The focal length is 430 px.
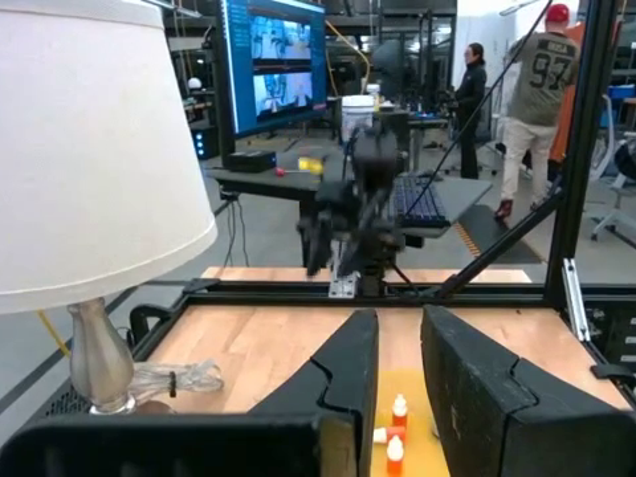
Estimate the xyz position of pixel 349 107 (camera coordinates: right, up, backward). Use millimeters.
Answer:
(96, 393, -1294)

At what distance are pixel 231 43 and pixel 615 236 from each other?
10.539ft

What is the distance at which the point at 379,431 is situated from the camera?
1.732 ft

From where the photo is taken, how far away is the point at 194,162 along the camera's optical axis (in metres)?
0.396

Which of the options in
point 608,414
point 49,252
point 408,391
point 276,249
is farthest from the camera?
point 276,249

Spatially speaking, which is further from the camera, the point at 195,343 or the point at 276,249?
the point at 276,249

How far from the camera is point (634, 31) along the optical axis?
444.9 cm

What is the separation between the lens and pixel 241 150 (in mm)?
1349

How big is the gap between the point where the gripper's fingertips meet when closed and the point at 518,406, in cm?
5.2

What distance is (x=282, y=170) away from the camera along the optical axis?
1.269 metres

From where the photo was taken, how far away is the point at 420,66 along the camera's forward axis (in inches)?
178.01

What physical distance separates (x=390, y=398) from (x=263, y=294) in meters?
0.365

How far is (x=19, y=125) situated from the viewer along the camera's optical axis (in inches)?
11.53

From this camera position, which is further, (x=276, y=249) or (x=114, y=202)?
(x=276, y=249)

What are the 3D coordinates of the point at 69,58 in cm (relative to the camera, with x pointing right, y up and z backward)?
(-16.5, 12.0, -30.1)

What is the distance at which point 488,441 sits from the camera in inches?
2.46

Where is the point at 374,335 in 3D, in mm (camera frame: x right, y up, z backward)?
(11, -20, -86)

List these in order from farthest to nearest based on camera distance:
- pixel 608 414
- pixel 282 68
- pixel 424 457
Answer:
pixel 282 68, pixel 424 457, pixel 608 414

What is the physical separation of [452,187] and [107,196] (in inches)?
46.90

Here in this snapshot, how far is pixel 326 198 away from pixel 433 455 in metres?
0.362

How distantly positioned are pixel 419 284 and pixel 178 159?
610 mm

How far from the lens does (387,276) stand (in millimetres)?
935

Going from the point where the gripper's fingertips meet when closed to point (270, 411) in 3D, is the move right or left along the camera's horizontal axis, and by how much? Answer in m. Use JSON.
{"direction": "left", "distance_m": 0.026}

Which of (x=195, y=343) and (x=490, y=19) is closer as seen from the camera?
(x=195, y=343)

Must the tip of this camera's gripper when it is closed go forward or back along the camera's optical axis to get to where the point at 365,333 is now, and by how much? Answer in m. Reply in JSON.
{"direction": "back", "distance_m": 0.021}

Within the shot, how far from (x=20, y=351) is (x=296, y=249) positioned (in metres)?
1.571

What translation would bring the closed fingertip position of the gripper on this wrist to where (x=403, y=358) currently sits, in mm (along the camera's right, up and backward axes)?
(119, -173, -572)
